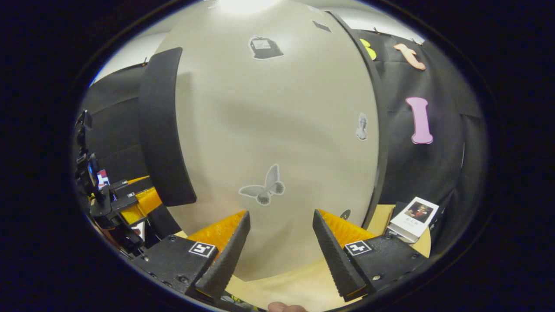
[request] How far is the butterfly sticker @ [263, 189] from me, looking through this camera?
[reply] 13.8 cm.
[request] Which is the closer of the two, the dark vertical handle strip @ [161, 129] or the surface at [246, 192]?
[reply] The dark vertical handle strip @ [161, 129].
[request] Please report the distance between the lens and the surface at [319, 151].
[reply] 16.5 cm.
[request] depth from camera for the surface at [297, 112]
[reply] 14.1 cm.
